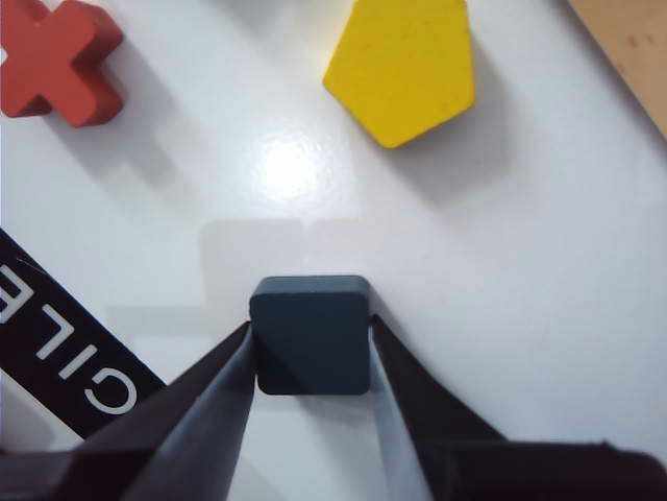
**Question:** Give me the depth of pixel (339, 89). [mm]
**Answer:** 110 millimeters

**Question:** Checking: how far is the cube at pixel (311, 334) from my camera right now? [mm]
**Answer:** 129 millimeters

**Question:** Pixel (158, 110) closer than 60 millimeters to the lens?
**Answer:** Nope

